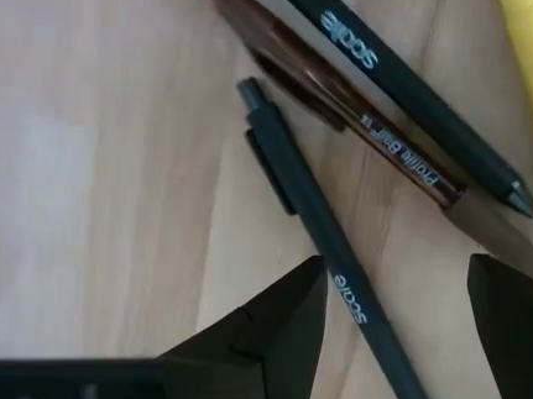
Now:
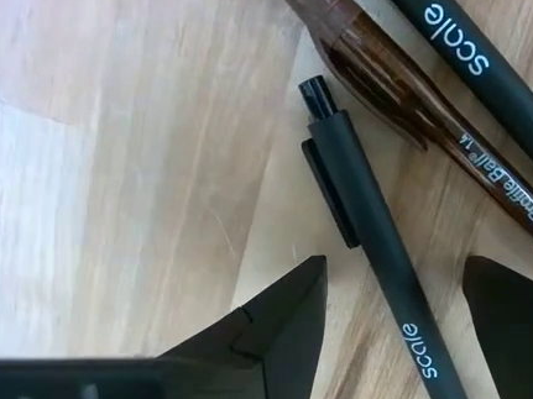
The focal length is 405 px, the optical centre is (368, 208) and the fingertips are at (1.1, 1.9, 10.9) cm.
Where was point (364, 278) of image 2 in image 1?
[302, 239]
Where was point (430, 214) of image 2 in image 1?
[354, 186]
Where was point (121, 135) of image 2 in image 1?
[113, 132]
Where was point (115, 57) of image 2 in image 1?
[103, 66]
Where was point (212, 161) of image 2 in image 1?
[180, 151]
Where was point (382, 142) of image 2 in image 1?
[309, 128]
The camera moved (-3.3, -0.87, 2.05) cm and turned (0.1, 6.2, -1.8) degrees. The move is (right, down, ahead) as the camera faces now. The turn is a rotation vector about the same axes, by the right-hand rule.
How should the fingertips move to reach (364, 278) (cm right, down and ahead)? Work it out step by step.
Same point in image 1: (302, 239)
Lens distortion: small
Corrected for the turn = (302, 239) rotated by (-0.1, -6.2, 1.8) degrees = (255, 238)
Disparity in x = 255 - 364 = -109 px
Pixels from centre = 255 - 368 = -113 px
Depth = (focal length * move right - pixels from centre * move ahead) / disparity = (405 * (-3.3) - (-113) * 2.05) / (-109) = (-1336.5 - (-231.65)) / (-109) = -1104.85 / (-109) = 10.1 cm
Right of the camera = (x - centre x) * depth / focal length = (364 - 368) * 10.1 / 405 = -0.1 cm
Down from the camera = (y - centre y) * depth / focal length = (278 - 208) * 10.1 / 405 = 1.7 cm
From the fingertips = (right, down, depth) - fingertips = (-0.1, 1.7, 10.1) - (1.1, 1.9, 10.9) = (-1.2, -0.2, -0.8) cm
Between the fingers? yes
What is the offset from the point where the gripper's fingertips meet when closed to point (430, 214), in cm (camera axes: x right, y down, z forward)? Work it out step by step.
Same point in image 1: (354, 186)
Lens distortion: small
Corrected for the turn = (354, 186) rotated by (-0.1, -6.2, 1.8) degrees = (310, 185)
Disparity in x = 310 - 430 = -120 px
Pixels from centre = 310 - 368 = -58 px
Depth = (focal length * move right - pixels from centre * move ahead) / disparity = (405 * (-3.3) - (-58) * 2.05) / (-120) = (-1336.5 - (-118.9)) / (-120) = -1217.6 / (-120) = 10.1 cm
Right of the camera = (x - centre x) * depth / focal length = (430 - 368) * 10.1 / 405 = 1.5 cm
Down from the camera = (y - centre y) * depth / focal length = (214 - 208) * 10.1 / 405 = 0.1 cm
From the fingertips = (right, down, depth) - fingertips = (1.5, 0.1, 10.1) - (1.1, 1.9, 10.9) = (0.4, -1.8, -0.8) cm
Between the fingers? no
